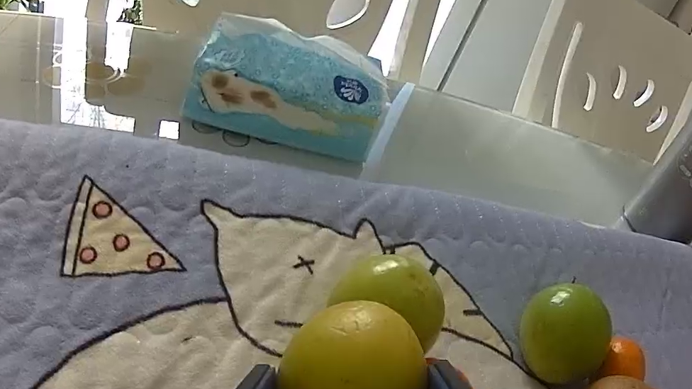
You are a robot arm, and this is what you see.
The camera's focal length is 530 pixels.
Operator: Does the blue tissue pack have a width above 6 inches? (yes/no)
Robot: No
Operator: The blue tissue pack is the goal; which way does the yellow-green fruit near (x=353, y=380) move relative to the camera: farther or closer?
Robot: Farther
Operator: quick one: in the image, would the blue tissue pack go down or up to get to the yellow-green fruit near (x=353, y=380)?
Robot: Down
